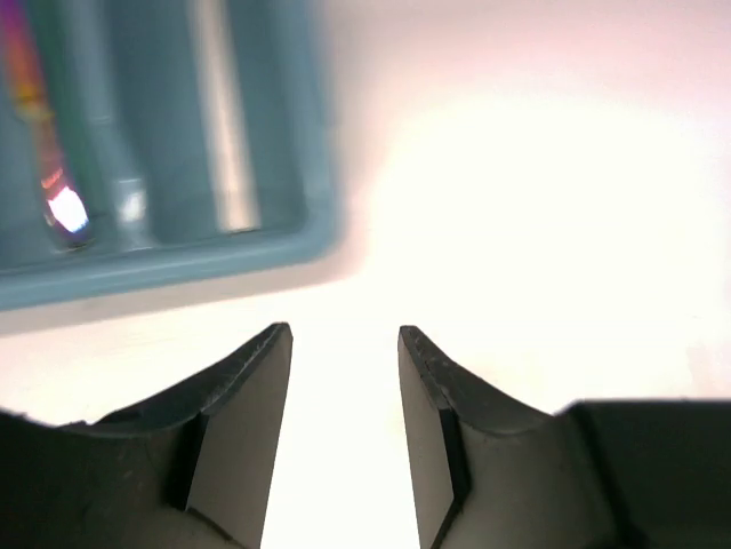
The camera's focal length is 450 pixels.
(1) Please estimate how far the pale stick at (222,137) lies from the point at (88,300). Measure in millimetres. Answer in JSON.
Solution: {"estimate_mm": 162}
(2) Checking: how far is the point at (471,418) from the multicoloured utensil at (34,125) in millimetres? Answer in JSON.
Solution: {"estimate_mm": 379}
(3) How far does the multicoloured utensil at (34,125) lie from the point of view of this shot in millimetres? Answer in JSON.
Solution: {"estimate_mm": 319}
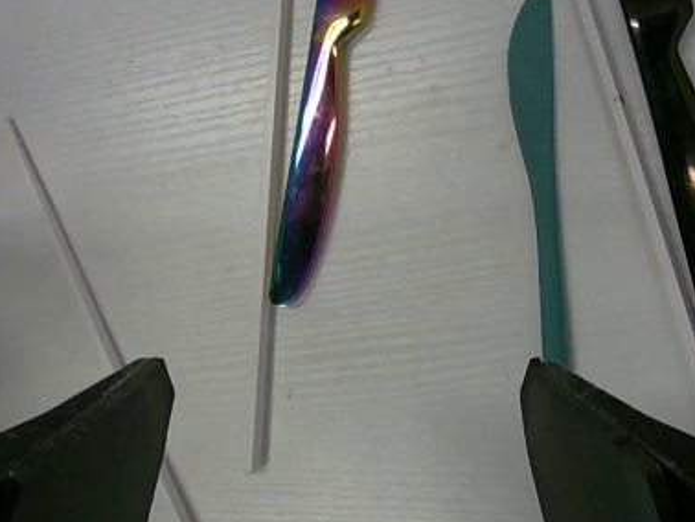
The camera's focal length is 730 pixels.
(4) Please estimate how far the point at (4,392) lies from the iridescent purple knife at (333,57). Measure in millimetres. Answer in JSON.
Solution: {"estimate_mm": 201}
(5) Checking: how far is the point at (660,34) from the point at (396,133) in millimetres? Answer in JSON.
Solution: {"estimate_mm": 86}
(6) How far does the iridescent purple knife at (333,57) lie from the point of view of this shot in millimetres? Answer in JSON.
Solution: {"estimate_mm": 250}
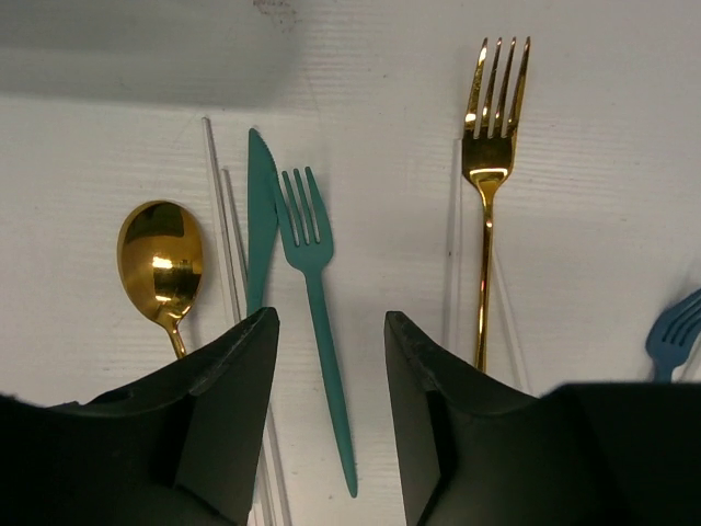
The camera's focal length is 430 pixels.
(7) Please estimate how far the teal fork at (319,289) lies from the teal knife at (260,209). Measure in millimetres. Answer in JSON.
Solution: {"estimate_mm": 46}
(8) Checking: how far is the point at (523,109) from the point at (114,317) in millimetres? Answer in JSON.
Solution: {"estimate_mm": 212}
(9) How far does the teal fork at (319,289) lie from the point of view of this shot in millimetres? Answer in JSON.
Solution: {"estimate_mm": 203}
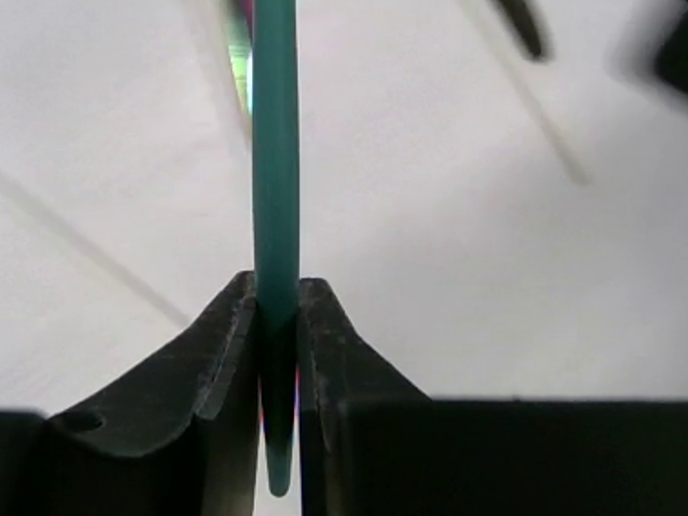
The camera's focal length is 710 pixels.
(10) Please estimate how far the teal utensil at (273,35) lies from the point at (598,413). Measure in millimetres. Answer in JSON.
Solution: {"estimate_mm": 88}
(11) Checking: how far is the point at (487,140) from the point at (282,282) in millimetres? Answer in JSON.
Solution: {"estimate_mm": 235}
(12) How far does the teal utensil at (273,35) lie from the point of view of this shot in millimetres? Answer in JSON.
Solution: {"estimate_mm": 109}
